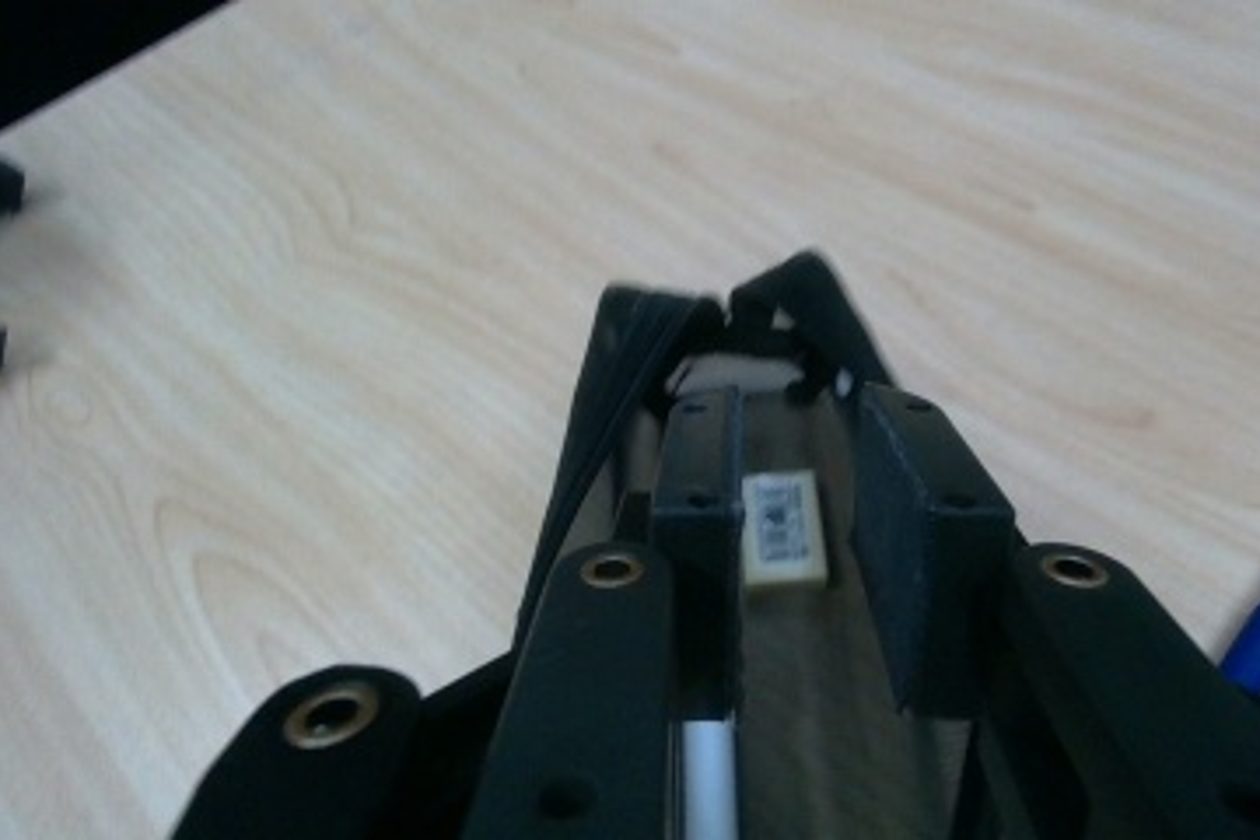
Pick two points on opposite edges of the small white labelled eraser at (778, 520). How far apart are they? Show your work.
Physical size ≈ 3.5 cm
Edge pixels: (773, 470), (786, 585)
Size in pixels = √((786 − 773)² + (585 − 470)²) = 116 px
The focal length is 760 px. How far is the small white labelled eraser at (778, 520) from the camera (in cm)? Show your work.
Depth = focal length × physical size ÷ size in pixels = 760 × 3.5 ÷ 116 = 22.9 cm
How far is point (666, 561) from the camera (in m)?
0.075
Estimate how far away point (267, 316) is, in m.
0.289
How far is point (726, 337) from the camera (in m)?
0.222
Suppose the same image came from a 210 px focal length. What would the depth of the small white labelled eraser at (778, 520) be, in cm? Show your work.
Depth = focal length × physical size ÷ size in pixels = 210 × 3.5 ÷ 116 = 6.3 cm
